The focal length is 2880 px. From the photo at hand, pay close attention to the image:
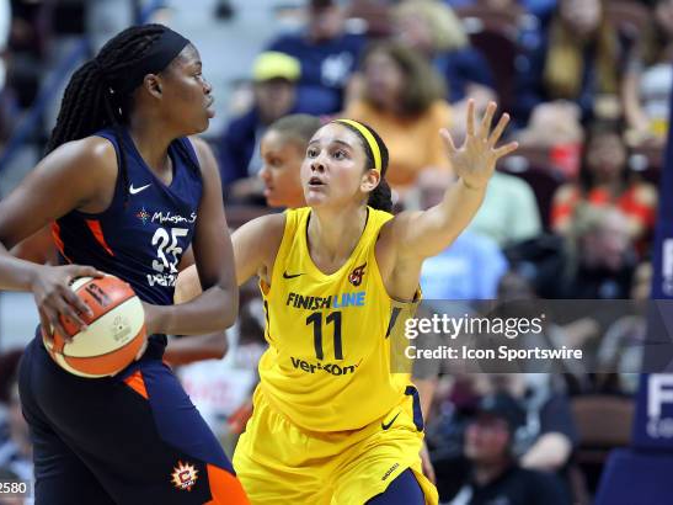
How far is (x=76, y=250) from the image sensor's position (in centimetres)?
799

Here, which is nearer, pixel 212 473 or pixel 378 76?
pixel 212 473

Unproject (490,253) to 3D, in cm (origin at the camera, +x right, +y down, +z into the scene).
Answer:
(86, 0, 1615)

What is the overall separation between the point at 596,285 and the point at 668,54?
447 cm

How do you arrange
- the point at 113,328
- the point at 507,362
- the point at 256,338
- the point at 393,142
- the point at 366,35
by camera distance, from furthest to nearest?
the point at 366,35 → the point at 393,142 → the point at 256,338 → the point at 507,362 → the point at 113,328

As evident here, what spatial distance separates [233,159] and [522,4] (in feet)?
14.8

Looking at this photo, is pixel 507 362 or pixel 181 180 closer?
pixel 181 180

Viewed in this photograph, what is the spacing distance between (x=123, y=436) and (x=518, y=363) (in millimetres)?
2814

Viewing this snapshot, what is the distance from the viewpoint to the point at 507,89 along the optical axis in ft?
69.1

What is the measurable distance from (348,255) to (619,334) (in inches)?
120

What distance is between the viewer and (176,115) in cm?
812

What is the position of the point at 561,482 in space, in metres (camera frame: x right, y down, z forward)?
(1.10, 1.12, 14.04)

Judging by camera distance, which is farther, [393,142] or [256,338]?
[393,142]

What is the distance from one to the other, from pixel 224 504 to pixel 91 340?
0.78 metres

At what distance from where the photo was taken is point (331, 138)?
9352 millimetres

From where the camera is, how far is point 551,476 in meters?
13.9

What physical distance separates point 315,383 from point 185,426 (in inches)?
63.5

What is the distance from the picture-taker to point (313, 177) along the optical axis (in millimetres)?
9234

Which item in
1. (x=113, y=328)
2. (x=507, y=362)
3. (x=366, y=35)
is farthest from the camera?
(x=366, y=35)

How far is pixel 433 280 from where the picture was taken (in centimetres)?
1578

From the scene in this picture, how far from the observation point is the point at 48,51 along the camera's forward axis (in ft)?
70.9

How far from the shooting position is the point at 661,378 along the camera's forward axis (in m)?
12.0

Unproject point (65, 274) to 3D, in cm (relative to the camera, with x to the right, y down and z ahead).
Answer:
(-68, 5, 724)
